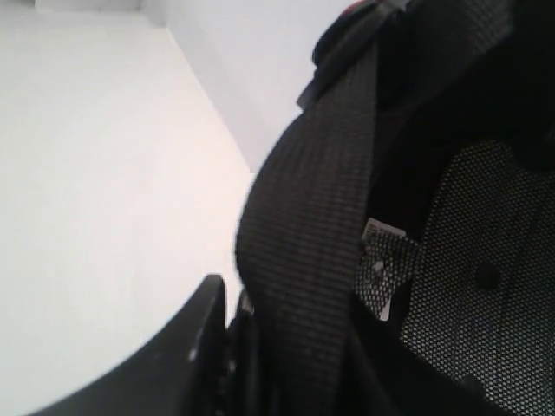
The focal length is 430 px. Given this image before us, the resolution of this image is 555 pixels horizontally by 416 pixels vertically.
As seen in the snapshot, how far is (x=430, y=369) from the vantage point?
0.07 meters

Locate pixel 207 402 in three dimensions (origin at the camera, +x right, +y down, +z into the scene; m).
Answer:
(-0.014, 0.042, 0.085)

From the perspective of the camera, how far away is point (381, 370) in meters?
0.07

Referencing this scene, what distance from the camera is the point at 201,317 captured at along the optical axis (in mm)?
90

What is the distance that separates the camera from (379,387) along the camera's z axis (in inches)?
2.61

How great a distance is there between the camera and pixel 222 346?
0.10m

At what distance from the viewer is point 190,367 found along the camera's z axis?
0.237 ft

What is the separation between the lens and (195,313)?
0.301ft

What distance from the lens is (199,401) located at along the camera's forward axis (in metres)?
0.07

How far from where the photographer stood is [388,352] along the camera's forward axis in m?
0.08
